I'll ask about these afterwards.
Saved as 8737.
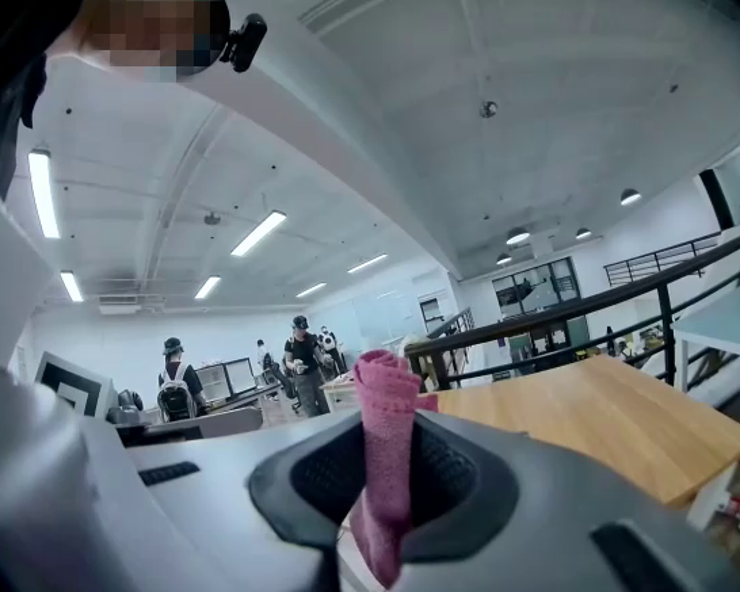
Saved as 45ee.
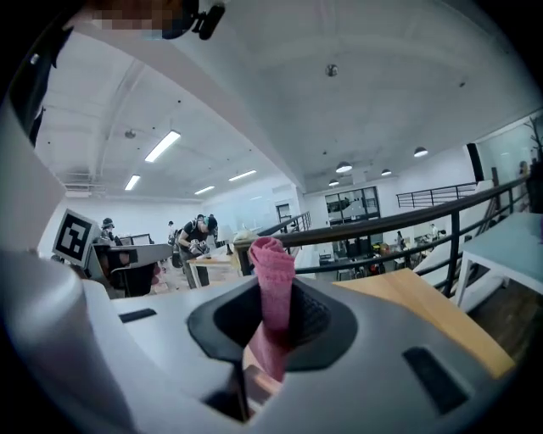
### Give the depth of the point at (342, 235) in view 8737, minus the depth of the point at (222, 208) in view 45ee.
-0.96 m.

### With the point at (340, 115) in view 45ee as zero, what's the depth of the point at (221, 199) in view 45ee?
3.38 m.

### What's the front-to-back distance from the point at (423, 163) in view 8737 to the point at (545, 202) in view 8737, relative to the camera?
1.07 m.

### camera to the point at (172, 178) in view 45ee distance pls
4.52 m.

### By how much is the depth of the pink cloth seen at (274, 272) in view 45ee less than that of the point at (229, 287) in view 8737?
5.02 m.

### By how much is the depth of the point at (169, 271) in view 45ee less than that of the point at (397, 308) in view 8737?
2.84 m.

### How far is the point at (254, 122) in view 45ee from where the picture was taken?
1.25 m.

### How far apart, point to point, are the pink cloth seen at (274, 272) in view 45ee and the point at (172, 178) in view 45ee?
6.46 m.

